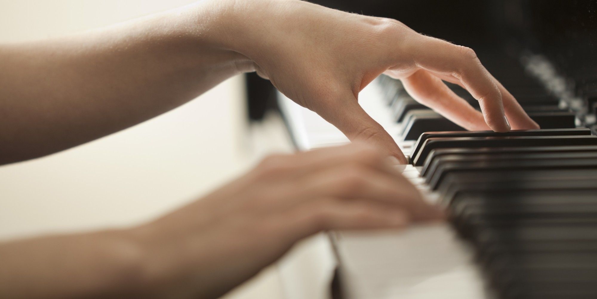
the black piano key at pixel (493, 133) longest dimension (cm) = 9.2
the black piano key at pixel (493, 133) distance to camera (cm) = 41.2
